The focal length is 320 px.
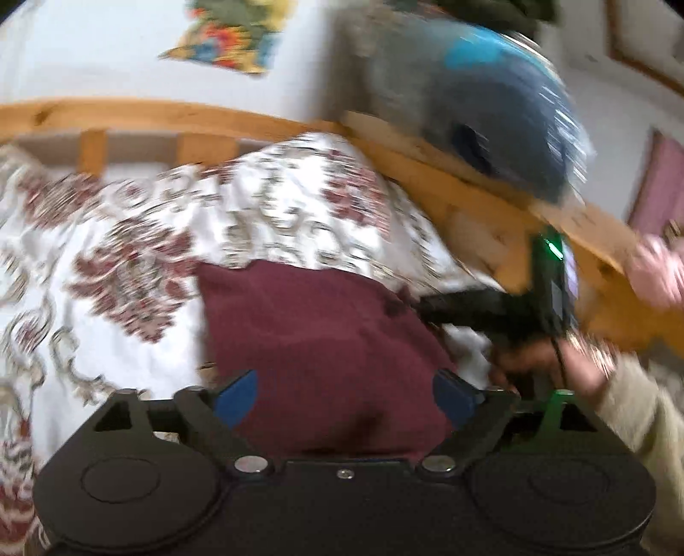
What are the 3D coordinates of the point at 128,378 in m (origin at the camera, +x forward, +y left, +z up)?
(0.214, 0.179, -0.068)

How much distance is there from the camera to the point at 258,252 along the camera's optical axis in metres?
0.398

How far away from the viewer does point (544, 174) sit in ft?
1.222

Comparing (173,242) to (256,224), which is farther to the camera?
(256,224)

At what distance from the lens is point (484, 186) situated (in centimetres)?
50.4

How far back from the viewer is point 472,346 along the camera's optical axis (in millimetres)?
337

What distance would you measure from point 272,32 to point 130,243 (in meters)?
0.539

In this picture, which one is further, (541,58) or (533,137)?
(541,58)

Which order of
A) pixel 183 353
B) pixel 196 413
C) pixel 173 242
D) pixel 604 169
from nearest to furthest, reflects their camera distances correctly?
1. pixel 196 413
2. pixel 183 353
3. pixel 173 242
4. pixel 604 169

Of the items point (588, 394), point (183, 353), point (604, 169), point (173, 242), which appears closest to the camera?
point (588, 394)

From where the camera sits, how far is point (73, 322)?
0.703 feet

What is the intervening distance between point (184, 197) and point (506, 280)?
1.783 feet

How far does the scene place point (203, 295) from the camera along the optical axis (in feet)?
1.020

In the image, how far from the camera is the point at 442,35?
1.356ft

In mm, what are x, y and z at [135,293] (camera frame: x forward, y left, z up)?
(278, 215, 2)

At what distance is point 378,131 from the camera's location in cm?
64.9

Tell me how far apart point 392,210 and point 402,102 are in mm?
214

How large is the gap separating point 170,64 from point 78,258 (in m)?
0.410

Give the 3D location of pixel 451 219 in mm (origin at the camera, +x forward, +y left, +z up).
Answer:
(572, -198, 143)

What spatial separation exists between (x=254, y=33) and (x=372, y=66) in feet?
0.848

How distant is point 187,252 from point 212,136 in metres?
0.301

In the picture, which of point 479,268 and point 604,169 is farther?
point 604,169

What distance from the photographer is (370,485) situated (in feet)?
0.180
